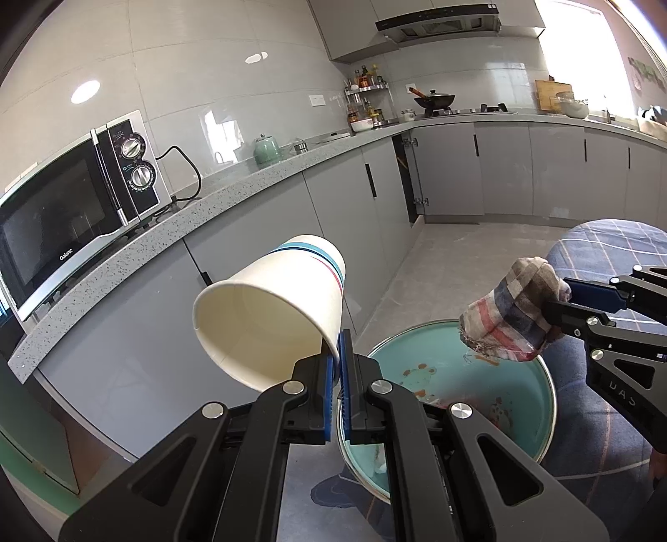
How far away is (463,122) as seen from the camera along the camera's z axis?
4.226 ft

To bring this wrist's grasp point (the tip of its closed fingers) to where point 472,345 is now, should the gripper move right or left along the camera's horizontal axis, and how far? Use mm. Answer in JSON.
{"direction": "right", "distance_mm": 100}

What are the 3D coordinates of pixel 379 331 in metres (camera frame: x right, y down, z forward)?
(0.199, 0.251, 1.107)

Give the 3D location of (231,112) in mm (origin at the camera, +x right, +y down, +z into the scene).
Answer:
(-517, -818, 1042)

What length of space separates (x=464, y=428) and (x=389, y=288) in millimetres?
1307

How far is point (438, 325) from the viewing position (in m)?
0.289

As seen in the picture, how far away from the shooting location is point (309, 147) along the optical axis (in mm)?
1313

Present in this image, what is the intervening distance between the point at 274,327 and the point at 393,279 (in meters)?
1.279

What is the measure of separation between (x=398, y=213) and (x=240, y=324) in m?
1.300

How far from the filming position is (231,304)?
0.129m

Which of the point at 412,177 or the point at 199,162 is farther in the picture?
the point at 412,177

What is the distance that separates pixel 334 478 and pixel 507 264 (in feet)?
4.409

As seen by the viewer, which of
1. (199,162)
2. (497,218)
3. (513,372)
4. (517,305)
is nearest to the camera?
(517,305)

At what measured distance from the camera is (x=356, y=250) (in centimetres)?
96.9

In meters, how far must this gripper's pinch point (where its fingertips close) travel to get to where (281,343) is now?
0.035

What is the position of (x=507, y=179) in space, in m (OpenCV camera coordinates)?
(1.163, -0.633, 1.354)

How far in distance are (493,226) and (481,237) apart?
212 millimetres

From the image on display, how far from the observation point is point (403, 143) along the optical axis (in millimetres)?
1589

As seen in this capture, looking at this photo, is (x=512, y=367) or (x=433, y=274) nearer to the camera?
(x=512, y=367)

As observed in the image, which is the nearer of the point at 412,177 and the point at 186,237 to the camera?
the point at 186,237

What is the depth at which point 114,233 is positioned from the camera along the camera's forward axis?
0.383m

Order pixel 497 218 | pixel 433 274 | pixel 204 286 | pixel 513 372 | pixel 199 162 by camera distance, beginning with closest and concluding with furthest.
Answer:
pixel 513 372
pixel 204 286
pixel 199 162
pixel 433 274
pixel 497 218

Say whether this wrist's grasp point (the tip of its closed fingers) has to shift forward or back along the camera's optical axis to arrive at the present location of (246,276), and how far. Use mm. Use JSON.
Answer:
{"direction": "back", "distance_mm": 32}

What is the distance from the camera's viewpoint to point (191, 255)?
441 millimetres

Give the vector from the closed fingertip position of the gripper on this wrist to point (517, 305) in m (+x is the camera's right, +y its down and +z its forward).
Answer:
(0.126, -0.013, 0.013)

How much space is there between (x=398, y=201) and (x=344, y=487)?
1274 millimetres

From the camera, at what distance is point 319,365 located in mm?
93
